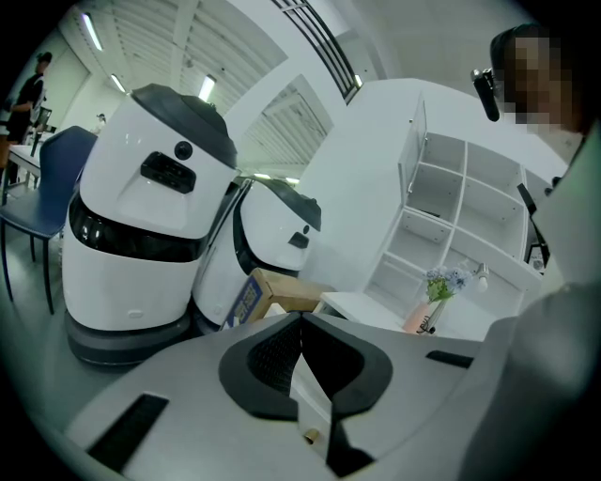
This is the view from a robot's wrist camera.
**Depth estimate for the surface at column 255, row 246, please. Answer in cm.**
62.8 centimetres

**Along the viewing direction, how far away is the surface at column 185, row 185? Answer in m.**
0.340 metres

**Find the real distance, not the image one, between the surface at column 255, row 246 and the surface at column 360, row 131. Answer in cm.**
159.1 centimetres

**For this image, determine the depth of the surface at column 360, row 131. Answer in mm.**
1218 millimetres

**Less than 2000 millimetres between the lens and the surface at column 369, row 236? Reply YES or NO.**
YES

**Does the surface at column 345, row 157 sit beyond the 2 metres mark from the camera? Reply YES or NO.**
NO

